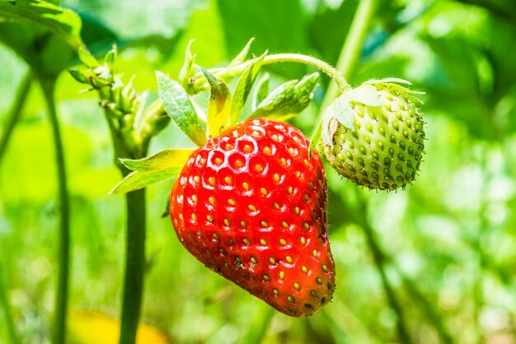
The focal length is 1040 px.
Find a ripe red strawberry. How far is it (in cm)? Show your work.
Pixel: (259, 215)
Edge pixels: (221, 134), (308, 313)
Span in the image = sqrt((308 - 221)^2 + (313 - 134)^2) = 199 px
Physical span: about 3.9 cm
Distance = focal length * physical span / span in the image = 1040 * 3.9 / 199 = 20.4 cm
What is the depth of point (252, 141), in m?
0.20
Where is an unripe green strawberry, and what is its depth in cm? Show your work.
Pixel: (376, 135)
Edge pixels: (374, 80), (377, 188)
Span in the image = sqrt((377 - 374)^2 + (188 - 80)^2) = 108 px
Physical span: about 2.0 cm
Distance = focal length * physical span / span in the image = 1040 * 2.0 / 108 = 19.3 cm
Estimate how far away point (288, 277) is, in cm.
19.6
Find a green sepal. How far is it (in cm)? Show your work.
Pixel: (152, 169)
Edge pixels: (110, 191), (194, 151)
Span in the image = sqrt((194 - 110)^2 + (191 - 151)^2) = 93 px
Physical span: about 1.9 cm
Distance = focal length * physical span / span in the image = 1040 * 1.9 / 93 = 21.2 cm
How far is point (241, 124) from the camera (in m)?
0.21
